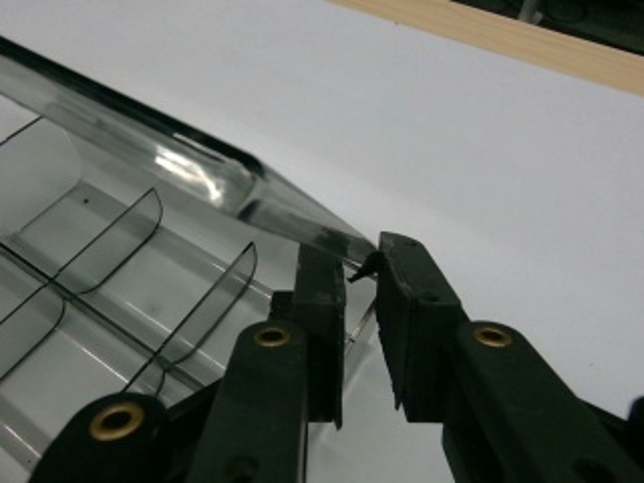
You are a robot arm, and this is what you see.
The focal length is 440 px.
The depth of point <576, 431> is 52 millimetres.
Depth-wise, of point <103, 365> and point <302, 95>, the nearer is point <103, 365>.
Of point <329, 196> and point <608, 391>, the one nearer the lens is point <608, 391>.
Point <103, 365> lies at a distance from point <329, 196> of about 134 millimetres.
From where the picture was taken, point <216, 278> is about 206 millimetres away.
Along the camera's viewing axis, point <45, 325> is 191 millimetres out.
